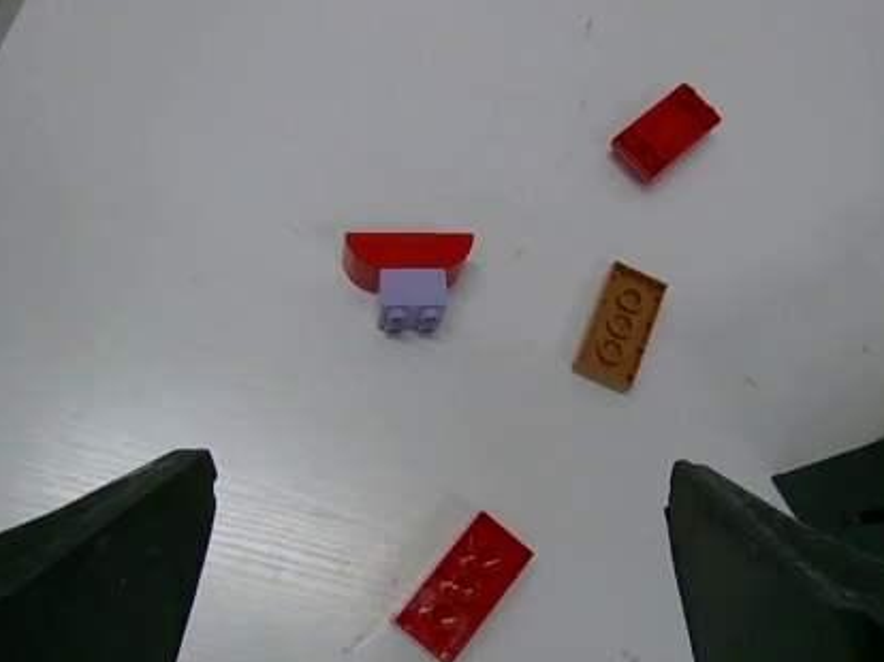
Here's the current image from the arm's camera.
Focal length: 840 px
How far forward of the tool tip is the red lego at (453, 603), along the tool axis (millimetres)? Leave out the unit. 80
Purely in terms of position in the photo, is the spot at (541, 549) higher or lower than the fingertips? lower
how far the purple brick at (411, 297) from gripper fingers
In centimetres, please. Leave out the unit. 25.5
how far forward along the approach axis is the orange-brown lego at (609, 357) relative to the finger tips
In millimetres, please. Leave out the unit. 202
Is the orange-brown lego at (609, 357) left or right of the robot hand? right
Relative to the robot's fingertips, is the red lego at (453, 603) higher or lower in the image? lower
